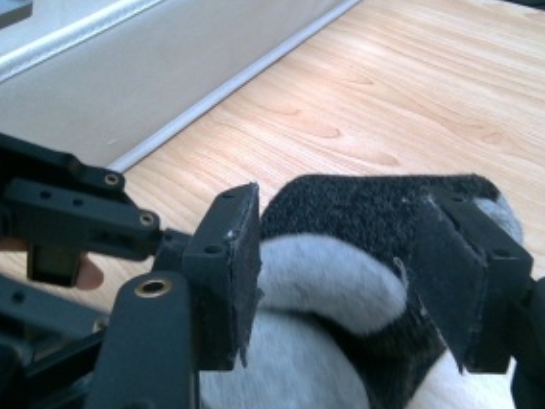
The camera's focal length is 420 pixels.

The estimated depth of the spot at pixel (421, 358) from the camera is 138 mm.
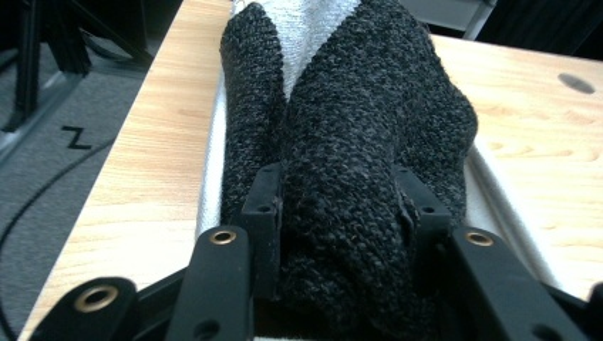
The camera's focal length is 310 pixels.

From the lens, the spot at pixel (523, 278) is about 61 mm away.
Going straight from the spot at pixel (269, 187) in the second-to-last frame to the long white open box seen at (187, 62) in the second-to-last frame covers 117 mm.
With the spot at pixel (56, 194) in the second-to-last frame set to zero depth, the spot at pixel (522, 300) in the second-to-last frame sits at -84 mm.
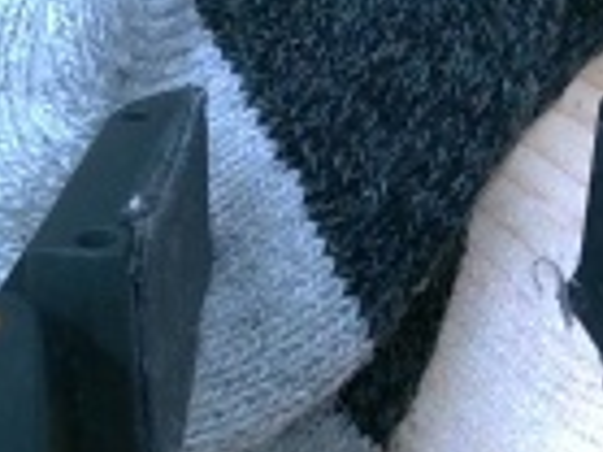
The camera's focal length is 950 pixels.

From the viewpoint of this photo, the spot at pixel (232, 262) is 122 mm away.
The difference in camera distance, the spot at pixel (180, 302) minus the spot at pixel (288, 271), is -36 mm.
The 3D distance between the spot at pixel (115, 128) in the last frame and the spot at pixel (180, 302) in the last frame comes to 18 mm.
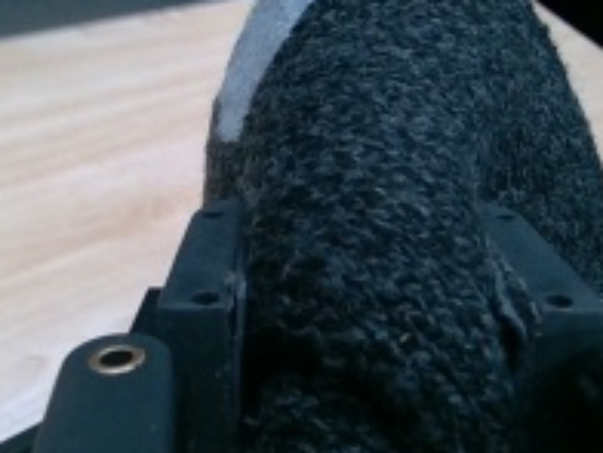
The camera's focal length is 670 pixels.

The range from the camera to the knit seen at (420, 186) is 87 mm.
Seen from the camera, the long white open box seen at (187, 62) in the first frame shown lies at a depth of 315 mm.
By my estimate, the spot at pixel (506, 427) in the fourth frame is 77 mm from the camera.
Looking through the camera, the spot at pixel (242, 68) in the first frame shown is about 356 mm away.
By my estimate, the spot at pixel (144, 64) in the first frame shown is 293 mm from the camera.
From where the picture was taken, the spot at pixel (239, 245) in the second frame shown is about 70 mm away.
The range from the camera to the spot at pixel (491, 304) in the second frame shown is 55 mm.
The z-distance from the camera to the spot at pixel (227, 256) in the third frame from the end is 67 mm.
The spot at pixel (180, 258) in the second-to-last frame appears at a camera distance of 86 mm.
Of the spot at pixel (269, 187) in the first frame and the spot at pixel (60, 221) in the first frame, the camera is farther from the spot at pixel (269, 187) in the first frame.
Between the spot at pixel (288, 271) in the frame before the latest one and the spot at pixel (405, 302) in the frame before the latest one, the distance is 17 mm.
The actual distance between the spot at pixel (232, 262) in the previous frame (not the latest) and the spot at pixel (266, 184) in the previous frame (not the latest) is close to 12 mm.
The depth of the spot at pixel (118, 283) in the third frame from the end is 61 mm.
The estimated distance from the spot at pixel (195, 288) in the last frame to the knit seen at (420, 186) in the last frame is 31 mm.
